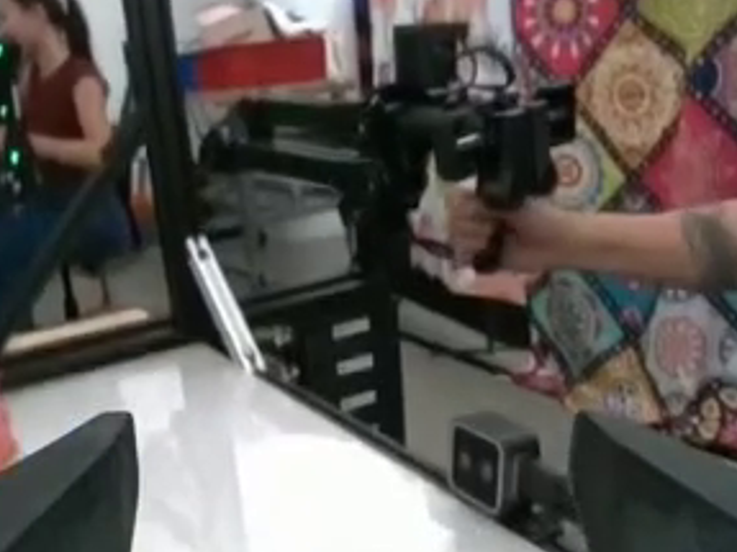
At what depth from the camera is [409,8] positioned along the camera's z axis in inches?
134.89

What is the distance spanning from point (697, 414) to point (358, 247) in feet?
6.869

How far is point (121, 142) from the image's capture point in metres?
0.763

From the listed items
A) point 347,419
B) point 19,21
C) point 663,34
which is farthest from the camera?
point 663,34

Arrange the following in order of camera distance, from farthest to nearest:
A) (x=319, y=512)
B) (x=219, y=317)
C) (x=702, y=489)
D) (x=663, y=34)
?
(x=663, y=34)
(x=219, y=317)
(x=319, y=512)
(x=702, y=489)

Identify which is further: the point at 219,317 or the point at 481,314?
the point at 481,314

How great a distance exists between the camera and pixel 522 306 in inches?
133.99

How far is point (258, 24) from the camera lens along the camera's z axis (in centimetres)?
382.7

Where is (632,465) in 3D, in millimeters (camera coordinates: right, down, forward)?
(28, 21, 93)

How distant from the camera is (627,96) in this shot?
2.721m

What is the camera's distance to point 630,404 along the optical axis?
2936 mm

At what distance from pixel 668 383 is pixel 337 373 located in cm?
213.5

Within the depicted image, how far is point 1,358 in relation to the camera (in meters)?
0.768

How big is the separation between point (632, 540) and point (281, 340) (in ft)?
2.698

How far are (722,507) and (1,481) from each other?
6.9cm

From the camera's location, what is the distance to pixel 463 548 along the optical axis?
18.06 inches

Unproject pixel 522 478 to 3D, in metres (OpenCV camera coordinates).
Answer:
(0.084, 0.113, 0.469)

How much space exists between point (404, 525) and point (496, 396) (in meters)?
2.708

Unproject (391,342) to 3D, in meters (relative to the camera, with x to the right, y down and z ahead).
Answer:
(0.024, 0.078, 0.979)

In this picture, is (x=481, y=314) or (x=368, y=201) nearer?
(x=368, y=201)

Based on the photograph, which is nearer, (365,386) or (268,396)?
(268,396)

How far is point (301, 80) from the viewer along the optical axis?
3703 mm

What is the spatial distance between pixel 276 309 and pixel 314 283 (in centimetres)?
8.3
